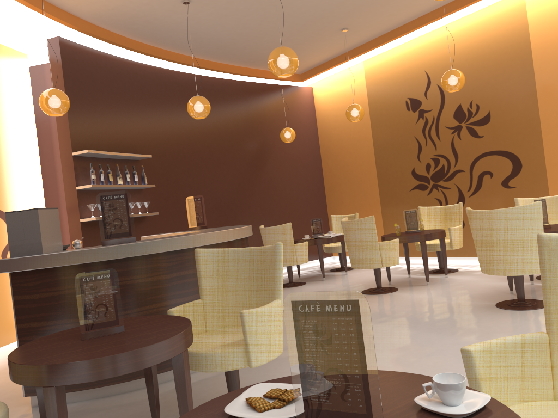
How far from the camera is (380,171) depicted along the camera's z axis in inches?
361

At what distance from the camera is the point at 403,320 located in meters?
4.71

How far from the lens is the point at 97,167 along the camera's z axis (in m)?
6.63

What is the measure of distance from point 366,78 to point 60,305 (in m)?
7.34

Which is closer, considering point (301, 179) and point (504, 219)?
point (504, 219)

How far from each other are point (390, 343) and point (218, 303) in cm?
161

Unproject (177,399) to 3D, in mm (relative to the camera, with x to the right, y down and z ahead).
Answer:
(-488, 923, 2334)

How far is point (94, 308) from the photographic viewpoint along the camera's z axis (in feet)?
8.07

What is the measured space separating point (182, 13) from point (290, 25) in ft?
5.68

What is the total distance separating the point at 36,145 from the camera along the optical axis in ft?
22.0

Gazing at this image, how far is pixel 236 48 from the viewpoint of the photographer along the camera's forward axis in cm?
807

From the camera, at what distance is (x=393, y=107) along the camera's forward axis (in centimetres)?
879

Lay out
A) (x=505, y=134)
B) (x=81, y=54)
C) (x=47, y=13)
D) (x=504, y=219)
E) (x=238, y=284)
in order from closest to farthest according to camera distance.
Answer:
(x=238, y=284)
(x=504, y=219)
(x=47, y=13)
(x=81, y=54)
(x=505, y=134)

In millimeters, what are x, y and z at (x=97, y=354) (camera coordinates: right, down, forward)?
(-791, 634, 2109)

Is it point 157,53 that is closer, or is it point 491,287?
point 491,287

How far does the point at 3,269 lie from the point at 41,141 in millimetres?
4327

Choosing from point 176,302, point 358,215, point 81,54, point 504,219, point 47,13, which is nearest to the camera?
point 176,302

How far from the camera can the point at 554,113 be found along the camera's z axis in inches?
260

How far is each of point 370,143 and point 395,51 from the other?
67.8 inches

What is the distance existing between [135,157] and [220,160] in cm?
201

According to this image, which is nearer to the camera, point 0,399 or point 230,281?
point 230,281

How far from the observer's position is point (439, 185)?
26.8ft

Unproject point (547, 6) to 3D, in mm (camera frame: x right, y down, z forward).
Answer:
(3636, -2744, 6534)
